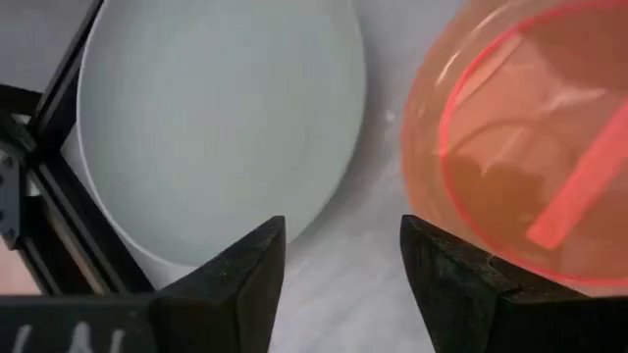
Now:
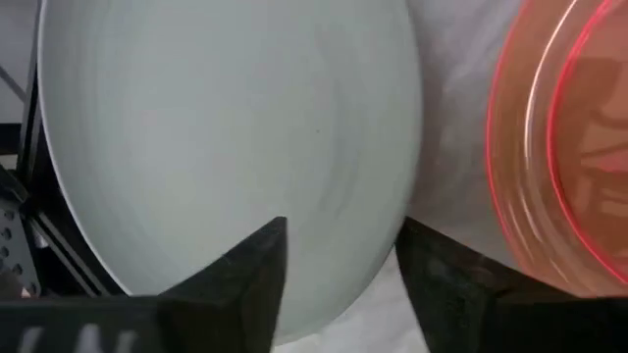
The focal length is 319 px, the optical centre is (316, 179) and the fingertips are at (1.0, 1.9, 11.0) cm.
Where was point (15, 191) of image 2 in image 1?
[23, 140]
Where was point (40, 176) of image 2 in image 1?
[51, 132]
